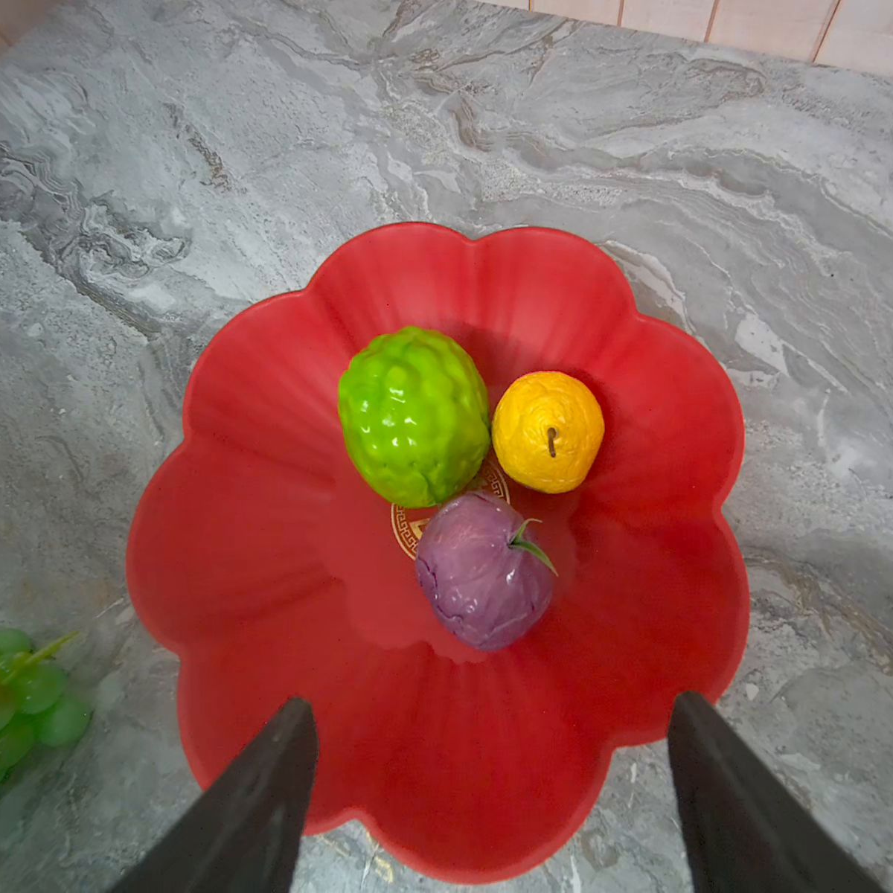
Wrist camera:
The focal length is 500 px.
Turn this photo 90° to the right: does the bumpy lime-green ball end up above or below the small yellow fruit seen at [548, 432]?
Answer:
above
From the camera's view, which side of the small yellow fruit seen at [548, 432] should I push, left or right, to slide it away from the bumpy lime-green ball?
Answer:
left
